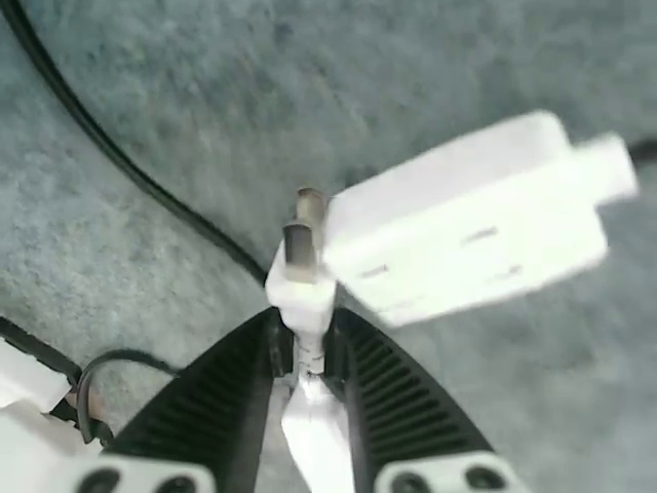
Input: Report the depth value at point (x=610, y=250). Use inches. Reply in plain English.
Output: Measured from the camera, point (x=610, y=250) is 4.0in away.
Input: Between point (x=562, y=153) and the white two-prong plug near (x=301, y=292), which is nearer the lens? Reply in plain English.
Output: Looking at the white two-prong plug near (x=301, y=292) and point (x=562, y=153), the camera sits closer to point (x=562, y=153).
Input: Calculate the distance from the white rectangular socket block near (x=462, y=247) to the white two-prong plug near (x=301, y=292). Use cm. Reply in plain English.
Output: A string stretched from the white rectangular socket block near (x=462, y=247) to the white two-prong plug near (x=301, y=292) would measure 3.5cm.
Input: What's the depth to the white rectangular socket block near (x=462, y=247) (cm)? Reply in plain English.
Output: The white rectangular socket block near (x=462, y=247) sits 9.0cm from the camera.
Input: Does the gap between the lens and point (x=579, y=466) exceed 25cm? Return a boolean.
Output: False
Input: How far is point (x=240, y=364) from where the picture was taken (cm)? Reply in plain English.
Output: The camera sees point (x=240, y=364) at a depth of 10.4cm.
